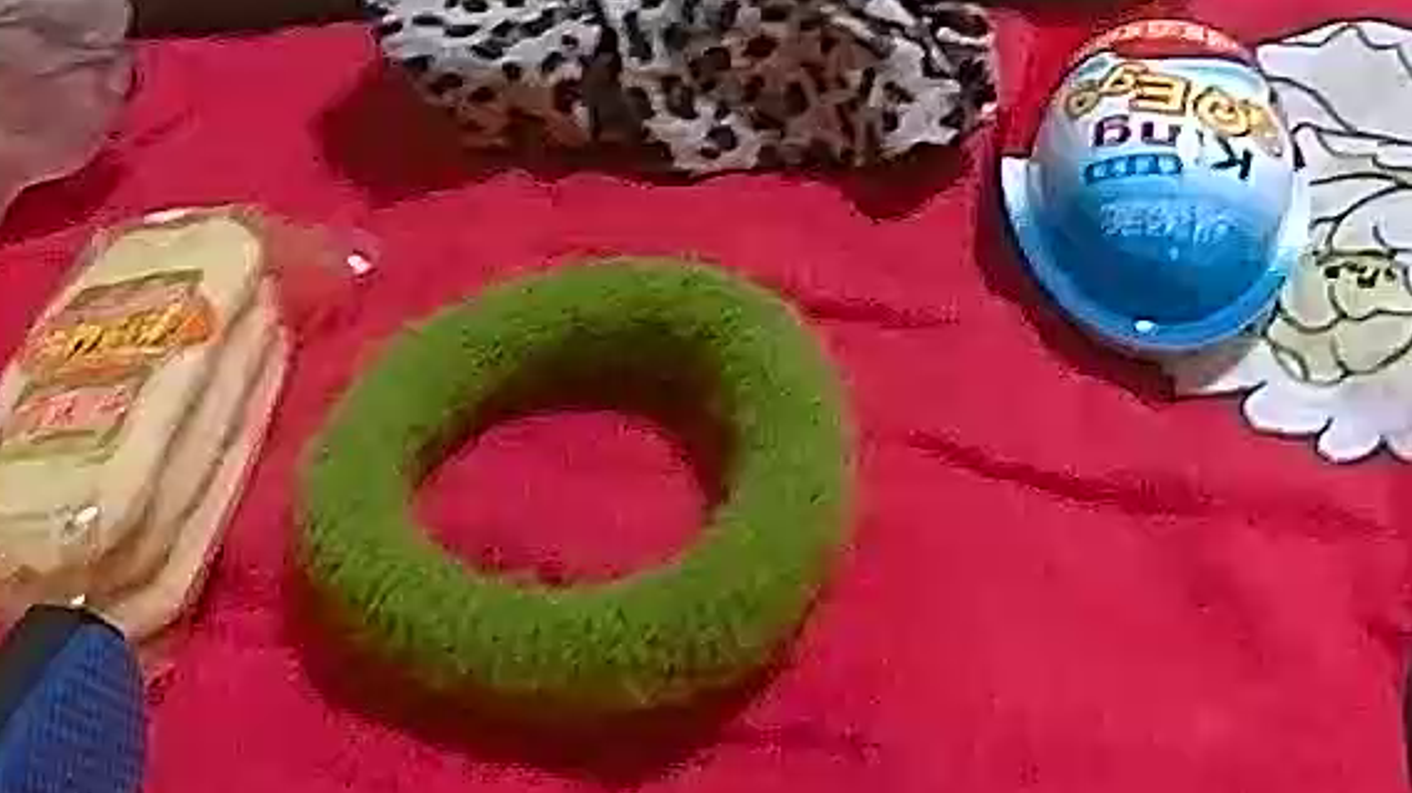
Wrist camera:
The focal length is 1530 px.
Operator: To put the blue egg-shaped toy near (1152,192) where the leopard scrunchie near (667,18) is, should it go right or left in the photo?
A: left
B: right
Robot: A
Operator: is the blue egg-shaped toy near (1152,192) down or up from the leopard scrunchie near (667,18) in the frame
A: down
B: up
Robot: A
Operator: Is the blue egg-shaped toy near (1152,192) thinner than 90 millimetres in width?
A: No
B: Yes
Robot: B
